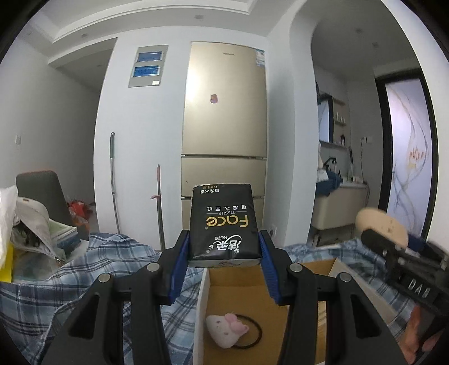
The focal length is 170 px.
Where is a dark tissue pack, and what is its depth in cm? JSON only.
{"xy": [223, 227], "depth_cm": 11.1}
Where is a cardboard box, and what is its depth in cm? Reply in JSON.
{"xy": [237, 290], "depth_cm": 23.8}
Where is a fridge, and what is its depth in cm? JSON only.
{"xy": [225, 109], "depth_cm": 96.4}
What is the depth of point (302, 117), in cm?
114.4
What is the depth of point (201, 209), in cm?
12.2
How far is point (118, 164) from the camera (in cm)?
135.4
